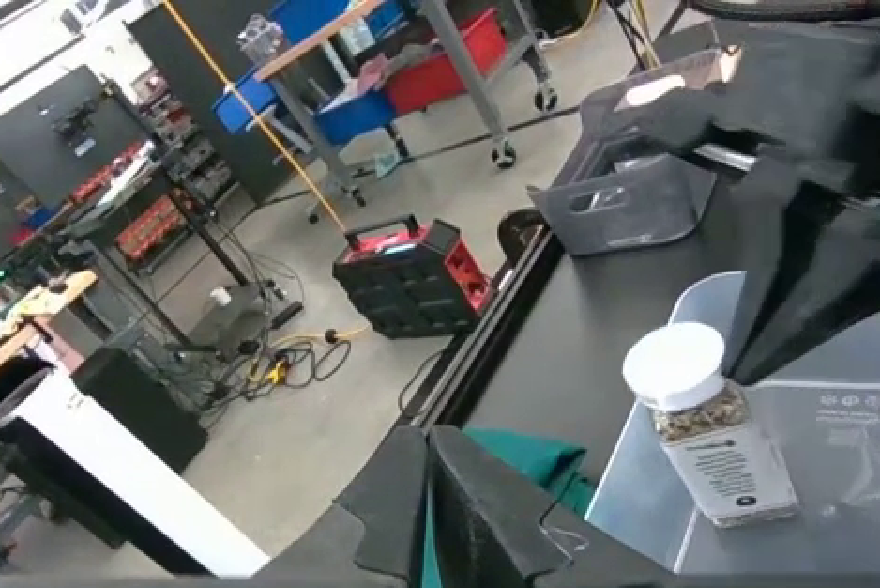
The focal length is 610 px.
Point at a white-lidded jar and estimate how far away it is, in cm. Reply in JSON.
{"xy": [727, 459], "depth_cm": 28.6}
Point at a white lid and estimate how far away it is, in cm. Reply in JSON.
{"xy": [672, 359], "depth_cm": 28.0}
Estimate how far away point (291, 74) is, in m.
3.642
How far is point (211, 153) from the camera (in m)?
5.482
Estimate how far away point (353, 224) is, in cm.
387.8
